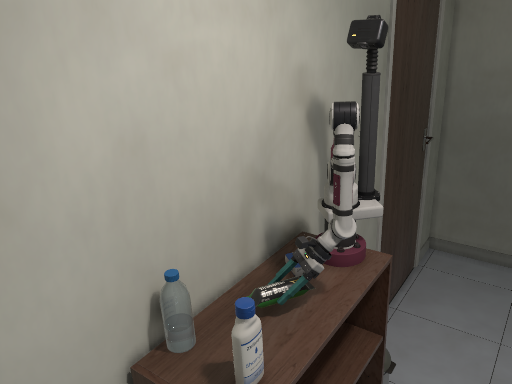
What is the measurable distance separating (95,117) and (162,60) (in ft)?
0.680

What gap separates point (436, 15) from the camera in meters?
2.536

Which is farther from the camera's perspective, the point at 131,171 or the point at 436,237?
the point at 436,237

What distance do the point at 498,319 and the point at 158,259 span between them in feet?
8.012

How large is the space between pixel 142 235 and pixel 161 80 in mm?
349

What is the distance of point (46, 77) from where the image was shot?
73.7 centimetres

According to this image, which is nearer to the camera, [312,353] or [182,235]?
[312,353]

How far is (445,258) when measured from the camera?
10.899 feet

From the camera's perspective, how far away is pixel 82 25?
0.773 meters

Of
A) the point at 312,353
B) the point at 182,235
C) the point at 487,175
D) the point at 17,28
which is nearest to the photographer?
the point at 17,28

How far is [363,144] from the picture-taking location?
133.2cm

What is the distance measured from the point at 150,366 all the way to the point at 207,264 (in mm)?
301

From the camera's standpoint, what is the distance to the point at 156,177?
981mm

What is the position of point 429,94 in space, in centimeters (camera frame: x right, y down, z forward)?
(109.8, -61.7, 272.1)

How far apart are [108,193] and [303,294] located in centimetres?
57.7

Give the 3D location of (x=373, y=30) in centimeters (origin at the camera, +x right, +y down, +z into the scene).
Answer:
(31.8, -43.7, 116.3)

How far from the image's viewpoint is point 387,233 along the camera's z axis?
2.524 meters

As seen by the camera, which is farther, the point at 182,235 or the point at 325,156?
the point at 325,156

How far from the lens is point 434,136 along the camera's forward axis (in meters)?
3.012

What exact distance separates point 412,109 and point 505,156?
951mm

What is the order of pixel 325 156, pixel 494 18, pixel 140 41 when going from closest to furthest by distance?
pixel 140 41 < pixel 325 156 < pixel 494 18

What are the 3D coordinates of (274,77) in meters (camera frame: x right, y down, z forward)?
(0.056, -0.344, 1.292)

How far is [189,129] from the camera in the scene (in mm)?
1040
